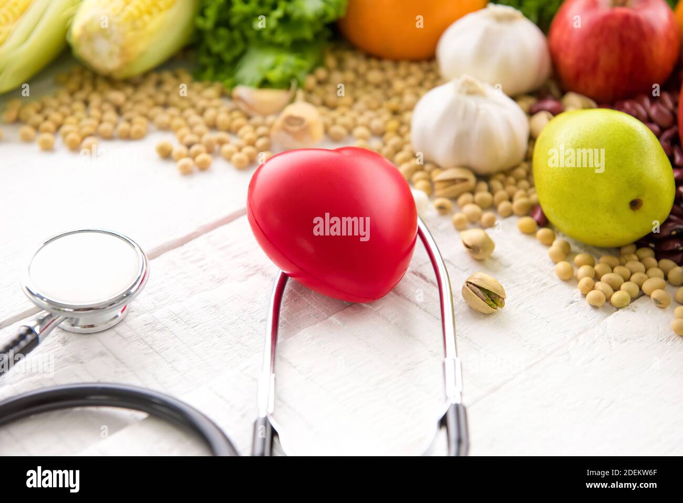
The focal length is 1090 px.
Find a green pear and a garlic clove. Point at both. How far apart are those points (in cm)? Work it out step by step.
Green pear: at (601, 177), depth ≈ 43.9 cm
Garlic clove: at (262, 99), depth ≈ 54.5 cm
Difference in the image plane ≈ 15.2 cm
Depth difference = 54.5 - 43.9 = 10.6 cm
Straight-line distance = √(difference in the image plane² + depth difference²) = √(15.2² + 10.6²) = 18.5 cm
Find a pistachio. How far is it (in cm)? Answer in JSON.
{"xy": [484, 293], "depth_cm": 42.9}
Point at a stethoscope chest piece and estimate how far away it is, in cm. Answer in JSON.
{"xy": [86, 278], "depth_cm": 39.8}
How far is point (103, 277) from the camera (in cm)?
40.0
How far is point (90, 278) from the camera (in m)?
0.40
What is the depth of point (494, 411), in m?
0.39
